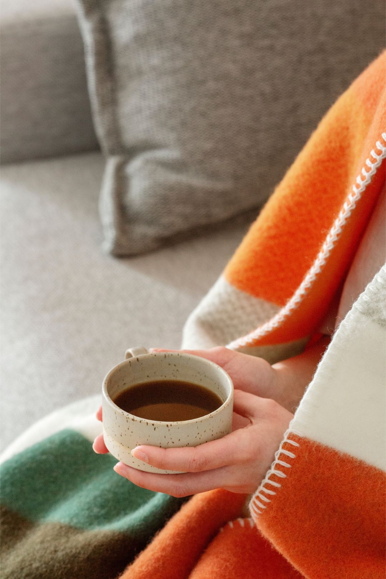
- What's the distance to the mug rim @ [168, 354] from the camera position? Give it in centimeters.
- The depth is 71.7 cm.
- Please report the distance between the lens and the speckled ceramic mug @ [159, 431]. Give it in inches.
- Approximately 25.4 in.
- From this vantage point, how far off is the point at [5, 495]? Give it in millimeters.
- Maybe 795 mm.
